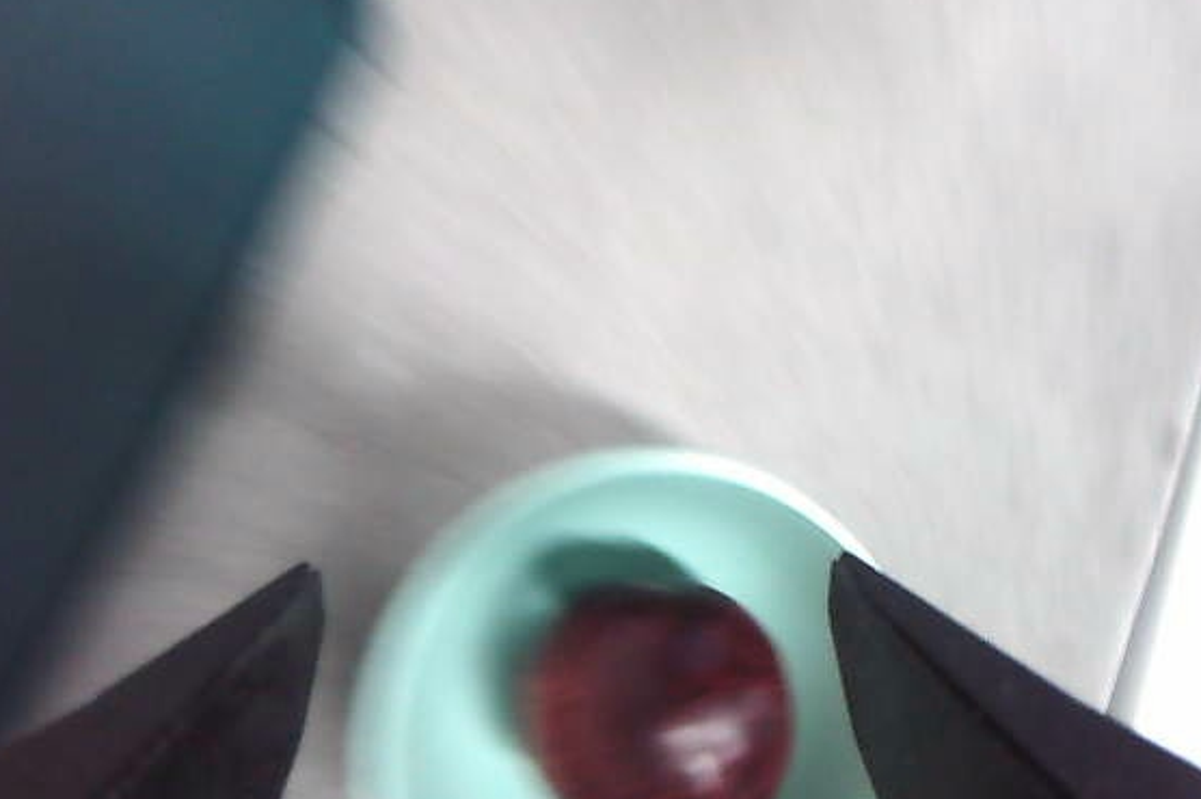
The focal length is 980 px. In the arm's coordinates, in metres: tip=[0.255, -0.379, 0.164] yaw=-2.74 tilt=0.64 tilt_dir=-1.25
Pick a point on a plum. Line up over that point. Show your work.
Plum: at (659, 718)
Spot straight below the gripper: (555, 612)
Offset right in the image ≈ 0.020 m
Offset up in the image ≈ -0.022 m
Image right, in the arm's axes = (cos(yaw), sin(yaw)) = (cos(-2.74), sin(-2.74)) = (-0.920, -0.391)
Image up, in the arm's axes = (-sin(yaw), cos(yaw)) = (0.391, -0.920)
Move = offset right * image right + offset up * image up = 0.020 * (-0.920, -0.391) + (-0.022) * (0.391, -0.920) = (-0.027, 0.012) m
Goal = tip + move = (0.255, -0.379) + (-0.027, 0.012) = (0.228, -0.367) m
Length of the move = sqrt((-0.027)^2 + 0.012^2) = 0.030 m
Lined up already (within 0.02 m)? 0.030 >= 0.02, so no
